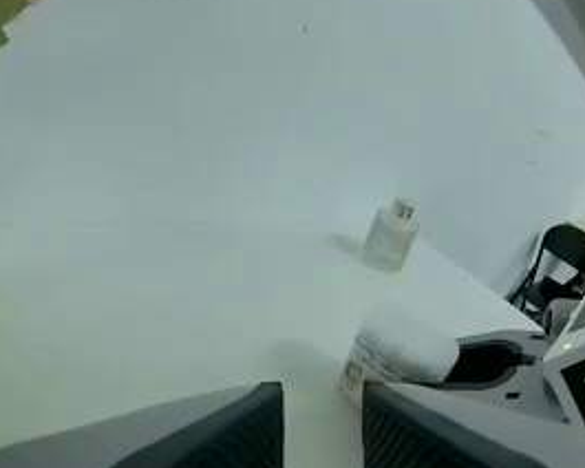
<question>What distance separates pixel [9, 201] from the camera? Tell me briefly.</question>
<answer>Roughly 32.0 centimetres.</answer>
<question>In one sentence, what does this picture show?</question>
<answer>A gripper's dark ridged fingers reach over a white tabletop that holds a small clear bottle and a white-lidded container.</answer>
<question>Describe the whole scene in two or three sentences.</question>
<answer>The view looks past two dark, ridged gripper fingers onto a plain white table against a pale wall. A small clear bottle stands on the table, with a white-lidded container nearer the camera. On the right are grey and white pieces of equipment, with a black chair in the background.</answer>
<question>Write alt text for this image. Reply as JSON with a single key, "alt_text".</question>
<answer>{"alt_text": "Wrist-camera view of a white table with a small clear bottle, a white-lidded container and black gripper fingers in the foreground."}</answer>
